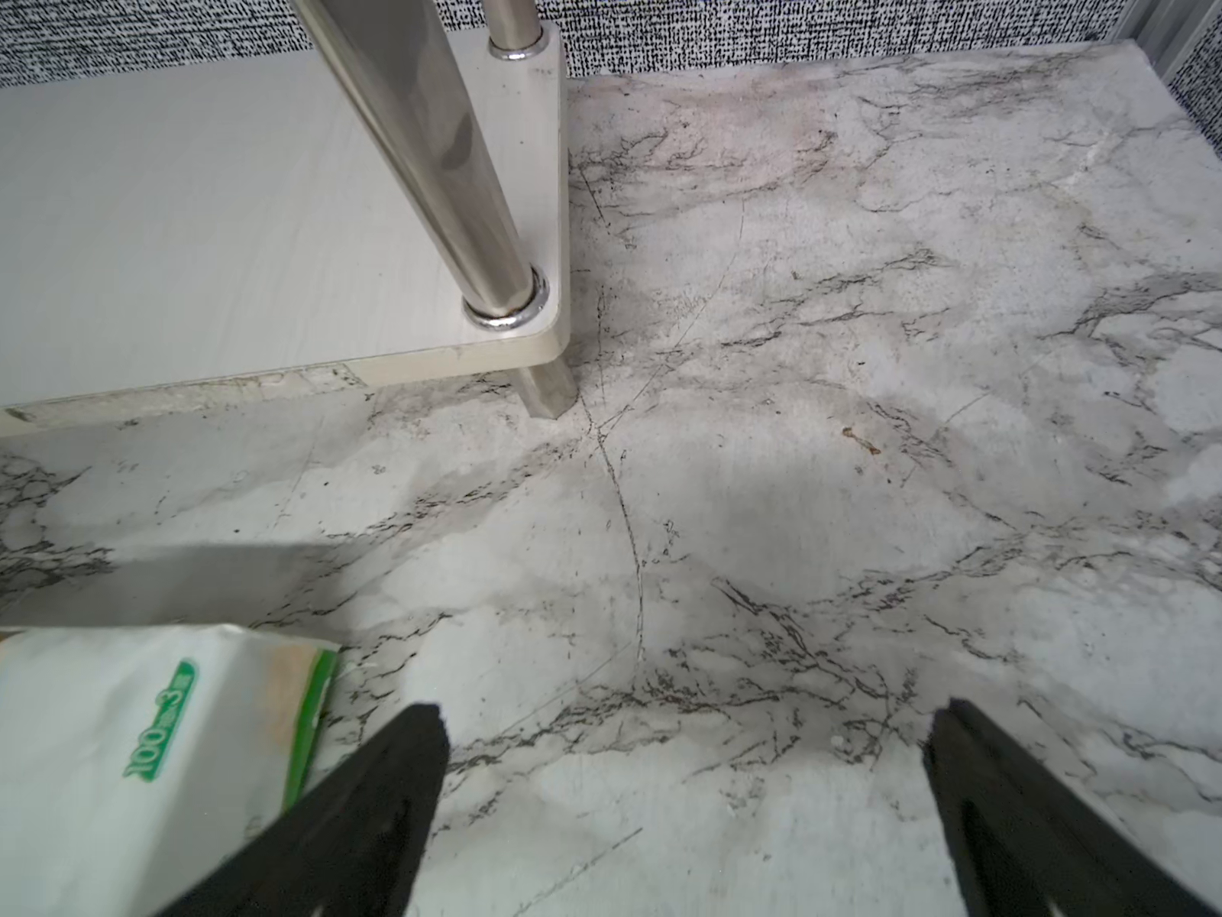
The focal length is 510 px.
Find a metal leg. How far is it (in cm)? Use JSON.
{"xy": [545, 387], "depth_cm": 22.3}
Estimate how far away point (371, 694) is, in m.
0.192
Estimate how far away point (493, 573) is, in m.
0.210
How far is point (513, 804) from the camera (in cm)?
17.4
